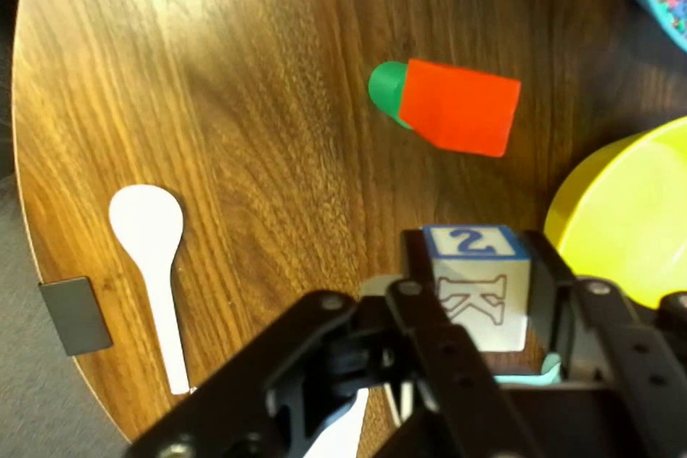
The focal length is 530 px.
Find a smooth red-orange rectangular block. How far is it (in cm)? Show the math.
Position in the image: (461, 107)
Edges: (449, 149), (465, 69)
Size in the image = √((465 − 449)² + (149 − 69)²) = 82 px
Actual size ≈ 3.1 cm
Distance = focal length × actual size ÷ size in the image = 530 × 3.1 ÷ 82 = 20.0 cm
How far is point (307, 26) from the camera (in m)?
0.293
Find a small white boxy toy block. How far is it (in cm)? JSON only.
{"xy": [483, 307], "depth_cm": 15.5}
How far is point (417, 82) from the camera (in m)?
0.236
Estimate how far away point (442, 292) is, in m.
0.153
